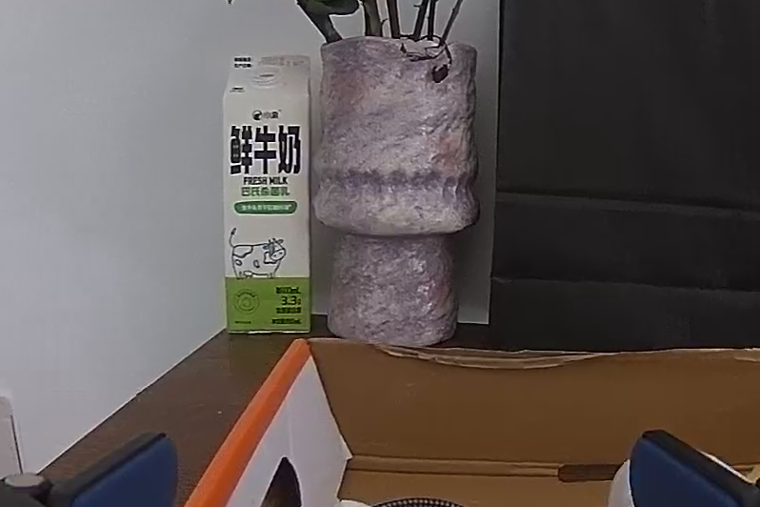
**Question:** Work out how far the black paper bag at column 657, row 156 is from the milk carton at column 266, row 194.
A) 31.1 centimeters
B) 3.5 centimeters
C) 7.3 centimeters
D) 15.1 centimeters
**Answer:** A) 31.1 centimeters

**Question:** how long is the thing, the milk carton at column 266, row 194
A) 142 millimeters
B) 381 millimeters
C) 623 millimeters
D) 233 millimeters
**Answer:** D) 233 millimeters

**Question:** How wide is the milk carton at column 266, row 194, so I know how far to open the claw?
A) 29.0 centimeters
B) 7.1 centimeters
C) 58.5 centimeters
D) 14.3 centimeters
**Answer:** B) 7.1 centimeters

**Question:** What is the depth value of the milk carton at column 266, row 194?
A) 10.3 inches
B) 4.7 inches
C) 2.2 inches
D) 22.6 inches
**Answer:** D) 22.6 inches

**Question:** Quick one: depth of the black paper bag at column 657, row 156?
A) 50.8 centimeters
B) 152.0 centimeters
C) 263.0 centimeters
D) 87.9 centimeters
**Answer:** A) 50.8 centimeters

